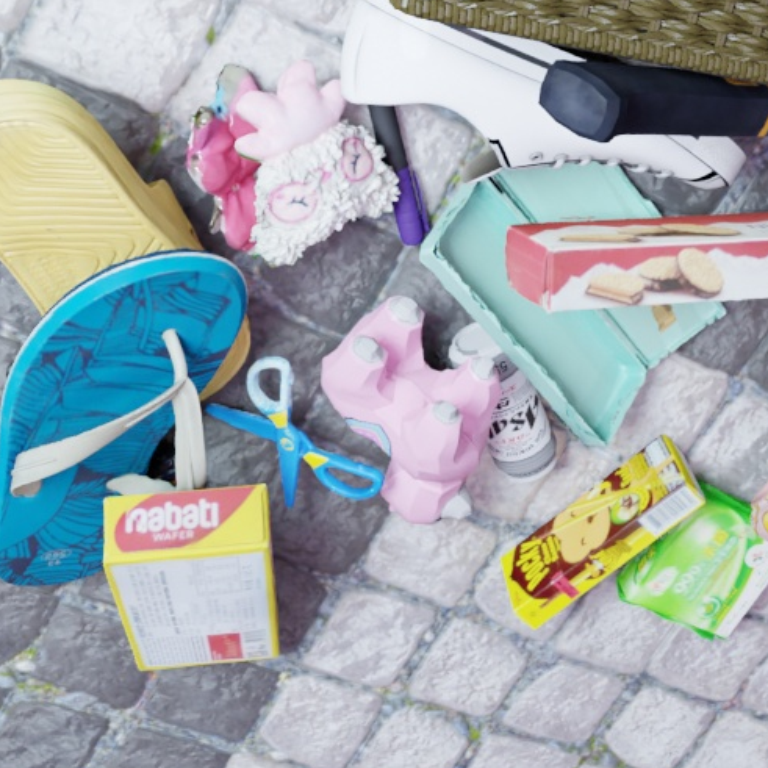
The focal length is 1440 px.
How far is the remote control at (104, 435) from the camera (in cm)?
88.7
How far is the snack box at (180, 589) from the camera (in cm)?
88.5
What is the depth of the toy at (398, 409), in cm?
89.3
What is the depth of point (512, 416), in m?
0.904
